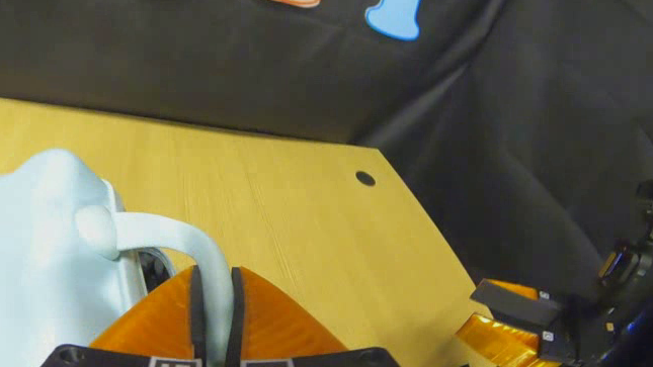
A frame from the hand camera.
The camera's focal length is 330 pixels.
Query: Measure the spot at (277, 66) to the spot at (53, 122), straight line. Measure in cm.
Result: 46.0 centimeters
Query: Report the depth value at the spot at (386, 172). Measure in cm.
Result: 84.6 centimeters
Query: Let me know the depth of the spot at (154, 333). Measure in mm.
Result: 83 millimeters
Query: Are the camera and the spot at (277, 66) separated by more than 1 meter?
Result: Nope
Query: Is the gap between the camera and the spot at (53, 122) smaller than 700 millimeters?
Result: Yep
